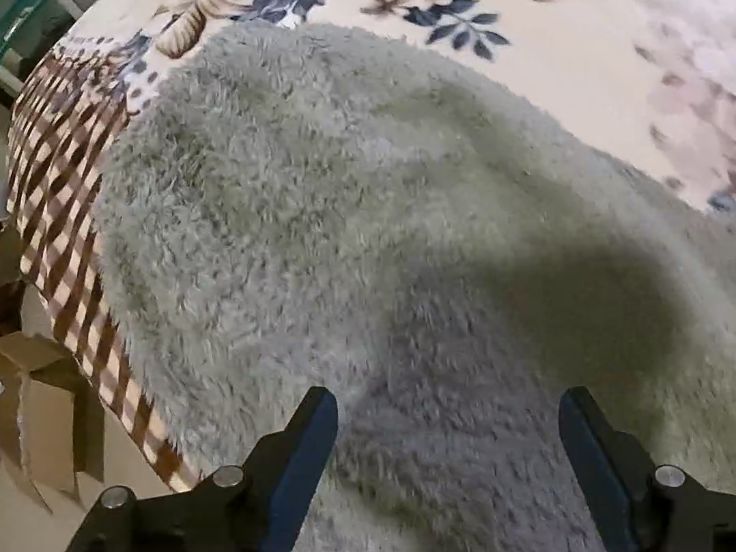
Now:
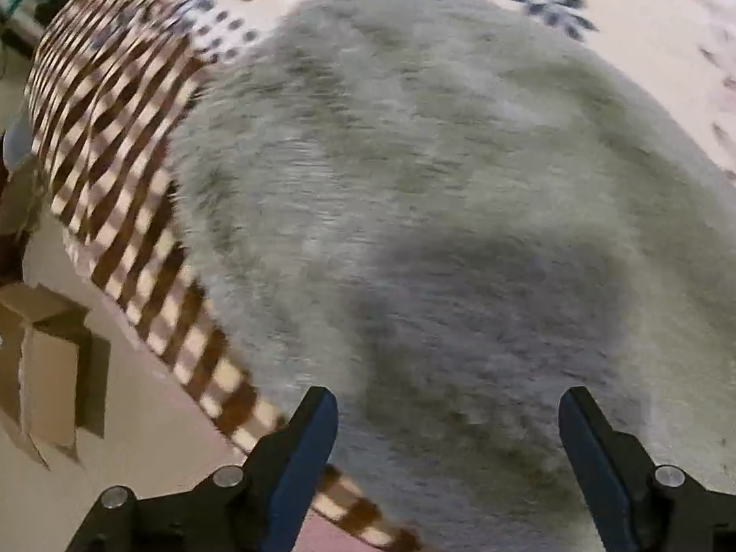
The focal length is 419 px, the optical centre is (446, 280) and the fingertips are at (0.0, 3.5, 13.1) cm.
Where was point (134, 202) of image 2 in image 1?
[82, 263]
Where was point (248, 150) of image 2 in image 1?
[137, 217]
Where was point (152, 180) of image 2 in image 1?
[94, 241]
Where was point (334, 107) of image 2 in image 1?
[207, 168]
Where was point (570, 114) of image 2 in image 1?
[450, 143]
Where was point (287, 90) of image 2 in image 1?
[167, 156]
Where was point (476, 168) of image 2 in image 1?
[347, 213]
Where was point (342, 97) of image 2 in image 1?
[212, 157]
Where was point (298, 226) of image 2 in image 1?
[184, 289]
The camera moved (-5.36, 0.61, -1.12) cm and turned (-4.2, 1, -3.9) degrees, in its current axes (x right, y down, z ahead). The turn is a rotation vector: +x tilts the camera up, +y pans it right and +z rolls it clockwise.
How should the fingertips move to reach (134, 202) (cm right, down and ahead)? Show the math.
Match in image 1: (82, 263)
Lens distortion: too large to triangulate
Estimated depth ≈ 22.1 cm
Right of the camera ≈ -21.0 cm
Down from the camera ≈ -5.2 cm
Offset = (right, down, depth) − fingertips = (-21.0, -5.2, 22.1) − (0.0, 3.5, 13.1) = (-21.0, -8.7, 9.0) cm
Would closing now pinch that exact spot? no
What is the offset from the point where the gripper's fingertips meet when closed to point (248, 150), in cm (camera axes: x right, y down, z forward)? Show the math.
Match in image 1: (137, 217)
Lens distortion: too large to triangulate
Estimated depth ≈ 17.3 cm
Right of the camera ≈ -9.2 cm
Down from the camera ≈ -6.1 cm
Offset = (right, down, depth) − fingertips = (-9.2, -6.1, 17.3) − (0.0, 3.5, 13.1) = (-9.2, -9.6, 4.2) cm
Would closing now pinch that exact spot? no
